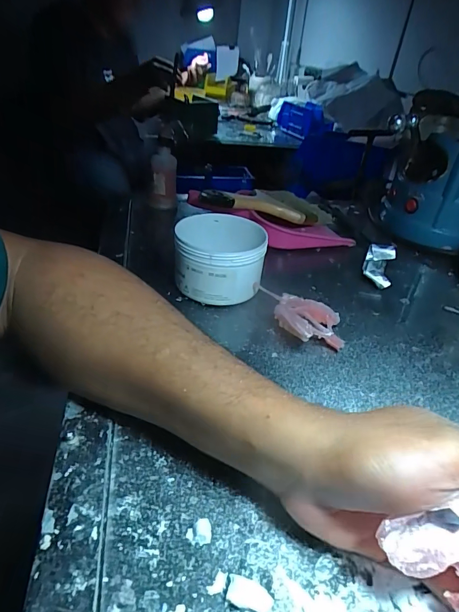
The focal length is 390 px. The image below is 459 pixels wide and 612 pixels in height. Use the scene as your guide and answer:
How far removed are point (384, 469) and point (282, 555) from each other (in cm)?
8.1

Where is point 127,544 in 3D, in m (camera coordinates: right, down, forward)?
(-0.053, 0.123, 0.204)

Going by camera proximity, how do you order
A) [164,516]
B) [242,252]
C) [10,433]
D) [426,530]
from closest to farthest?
[426,530] < [164,516] < [242,252] < [10,433]

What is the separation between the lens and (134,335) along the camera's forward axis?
0.782ft

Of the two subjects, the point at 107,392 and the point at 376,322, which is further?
the point at 376,322

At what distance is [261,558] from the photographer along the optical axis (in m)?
0.205

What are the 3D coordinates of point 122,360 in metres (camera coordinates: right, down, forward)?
(-0.063, 0.032, 0.232)

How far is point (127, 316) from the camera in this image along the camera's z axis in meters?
0.247

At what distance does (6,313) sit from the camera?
271 millimetres

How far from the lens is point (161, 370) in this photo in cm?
22.4

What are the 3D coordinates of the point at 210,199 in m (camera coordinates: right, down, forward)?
(-0.022, -0.125, 0.466)

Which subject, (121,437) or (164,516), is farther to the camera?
(121,437)

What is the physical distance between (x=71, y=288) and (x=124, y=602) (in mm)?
173

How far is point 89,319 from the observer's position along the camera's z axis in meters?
0.244

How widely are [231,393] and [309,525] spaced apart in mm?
76

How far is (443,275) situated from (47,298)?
454mm

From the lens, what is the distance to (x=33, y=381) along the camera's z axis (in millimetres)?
1129

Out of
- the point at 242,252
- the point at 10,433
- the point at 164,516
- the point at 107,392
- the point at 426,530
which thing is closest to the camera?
the point at 426,530

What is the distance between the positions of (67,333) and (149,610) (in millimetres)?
155

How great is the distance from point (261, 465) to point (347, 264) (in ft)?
1.136

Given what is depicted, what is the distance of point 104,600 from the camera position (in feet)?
0.610

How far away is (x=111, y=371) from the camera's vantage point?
0.779 feet

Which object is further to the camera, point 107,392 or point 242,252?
point 242,252
